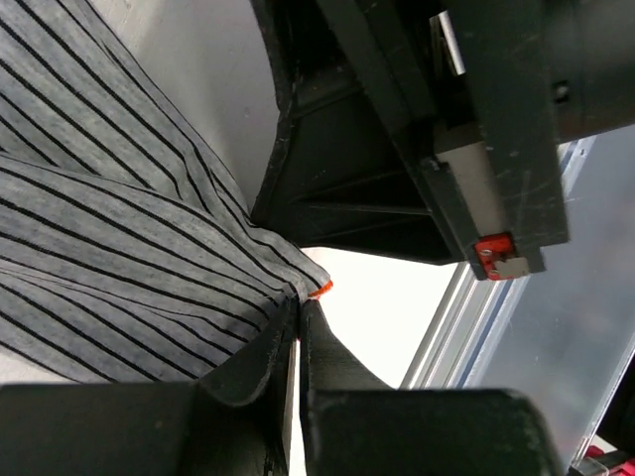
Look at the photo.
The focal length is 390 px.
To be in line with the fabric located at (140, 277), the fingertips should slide 5.2 centimetres left.
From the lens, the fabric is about 12.7 centimetres away.
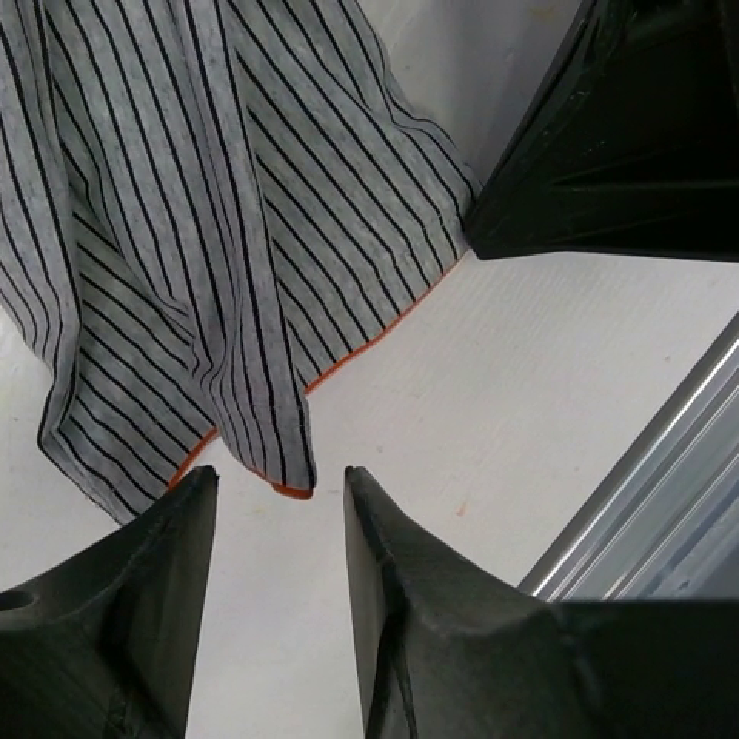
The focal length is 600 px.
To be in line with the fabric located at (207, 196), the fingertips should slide 2.1 centimetres left.
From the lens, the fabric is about 16.5 centimetres away.
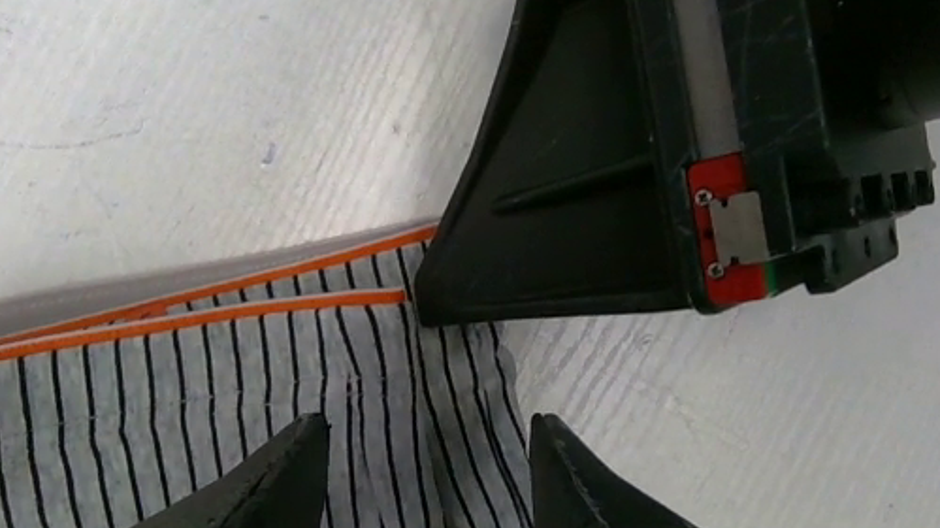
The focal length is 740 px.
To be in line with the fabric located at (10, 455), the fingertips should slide 8.8 centimetres left.
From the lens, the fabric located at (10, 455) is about 15.2 centimetres away.
